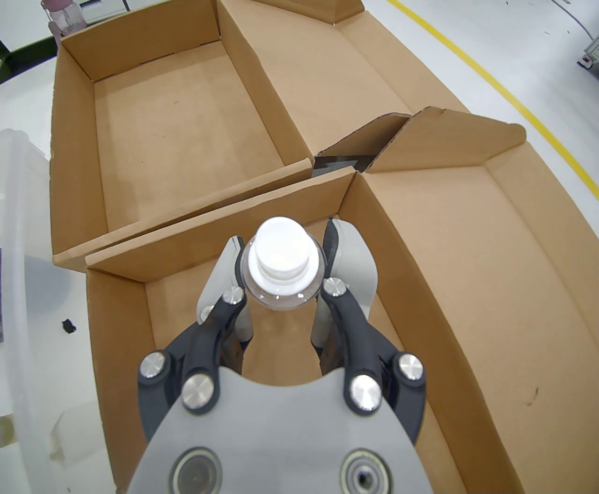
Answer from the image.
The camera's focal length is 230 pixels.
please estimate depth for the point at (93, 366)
Around 13.1 cm.
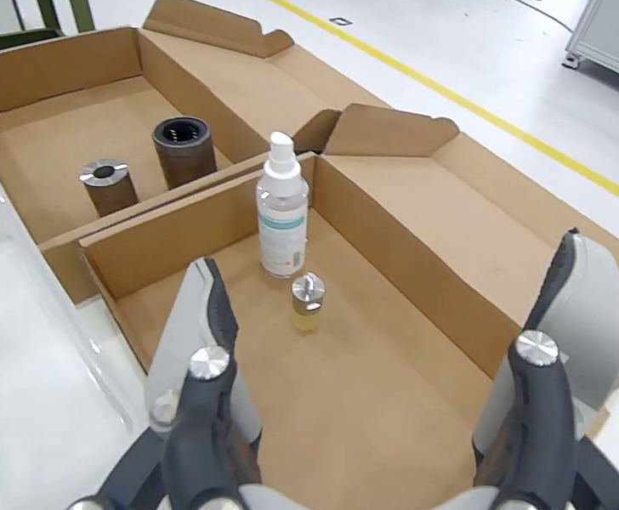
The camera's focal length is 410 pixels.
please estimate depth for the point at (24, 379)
Around 32.9 cm.
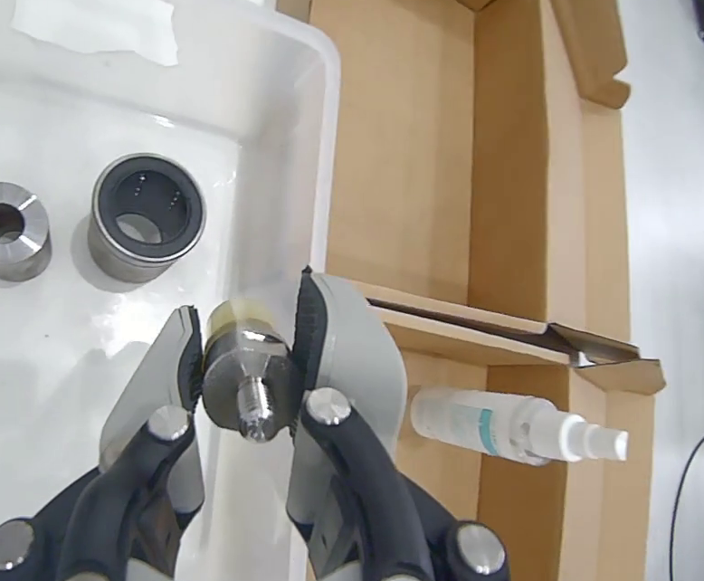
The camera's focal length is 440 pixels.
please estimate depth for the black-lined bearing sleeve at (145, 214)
Around 23.2 cm.
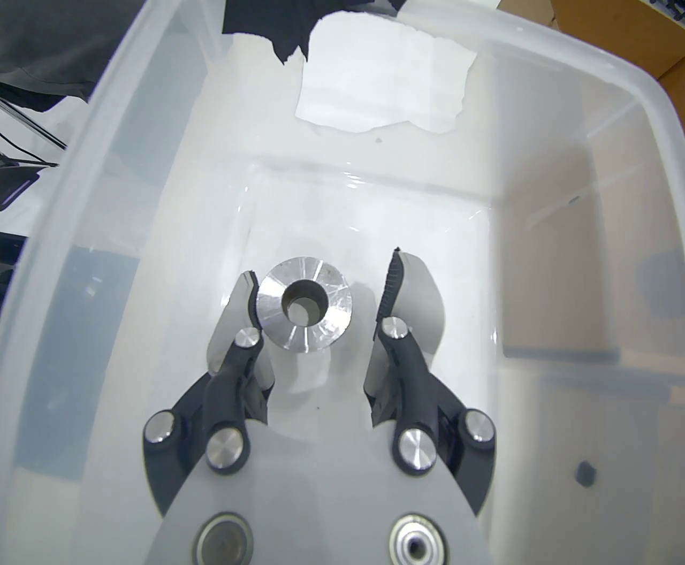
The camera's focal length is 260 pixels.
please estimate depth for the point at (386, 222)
Around 16.9 cm.
